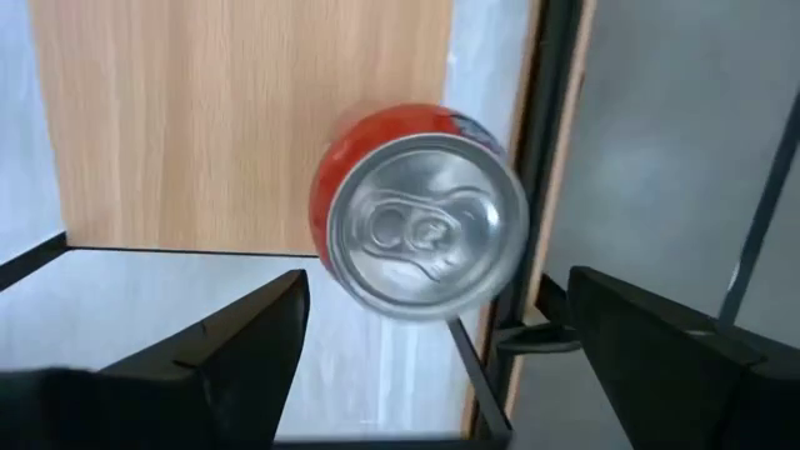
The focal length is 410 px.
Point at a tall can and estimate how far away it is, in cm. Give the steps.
Position in the image: (418, 205)
Opposite edges: (372, 115), (460, 311)
Size in pixels = sqrt((460 - 372)**2 + (311 - 115)**2) = 215 px
Real size ~ 6.0 cm
Depth = focal length * real size / size in pixels = 410 * 6.0 / 215 = 11.4 cm
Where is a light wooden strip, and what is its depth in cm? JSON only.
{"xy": [201, 88], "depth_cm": 20.5}
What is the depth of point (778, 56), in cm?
115.3
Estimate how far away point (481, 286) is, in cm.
11.6
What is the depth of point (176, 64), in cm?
20.0
